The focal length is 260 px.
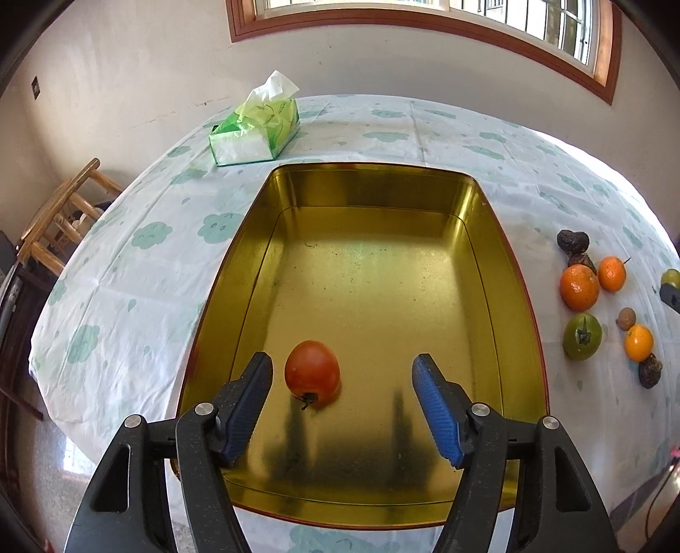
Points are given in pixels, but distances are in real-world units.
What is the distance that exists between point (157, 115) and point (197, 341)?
4.514 ft

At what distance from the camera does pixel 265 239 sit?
0.663ft

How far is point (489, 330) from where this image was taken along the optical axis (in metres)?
0.16

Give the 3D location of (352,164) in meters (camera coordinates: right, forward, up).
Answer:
(0.009, 0.198, 0.101)

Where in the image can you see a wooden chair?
[62,220]

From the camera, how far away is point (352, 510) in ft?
0.34

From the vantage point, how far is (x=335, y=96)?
0.49 metres

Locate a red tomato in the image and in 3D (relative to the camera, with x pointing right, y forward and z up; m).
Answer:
(313, 372), at (-0.014, 0.127, -0.043)

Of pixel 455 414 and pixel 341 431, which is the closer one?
pixel 455 414

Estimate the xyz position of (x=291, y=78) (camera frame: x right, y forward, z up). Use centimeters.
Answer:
(-18.1, 71.7, 76.5)

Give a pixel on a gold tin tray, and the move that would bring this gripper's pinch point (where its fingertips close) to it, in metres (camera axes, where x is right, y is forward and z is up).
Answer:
(506,272), offset (0.108, 0.016, 0.045)

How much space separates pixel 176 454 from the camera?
6.1 cm

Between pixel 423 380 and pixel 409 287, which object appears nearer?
pixel 423 380

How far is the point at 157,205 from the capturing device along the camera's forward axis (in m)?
0.28

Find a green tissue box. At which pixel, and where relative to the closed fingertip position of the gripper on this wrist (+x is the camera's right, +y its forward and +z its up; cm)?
(255, 128), offset (-10.7, 14.1, 23.5)

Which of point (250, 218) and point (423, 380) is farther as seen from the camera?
point (250, 218)

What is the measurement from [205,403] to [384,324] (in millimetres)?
123

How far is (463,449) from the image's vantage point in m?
0.06

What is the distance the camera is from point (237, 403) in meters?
0.08

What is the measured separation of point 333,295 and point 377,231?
0.242 ft

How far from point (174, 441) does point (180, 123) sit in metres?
1.34
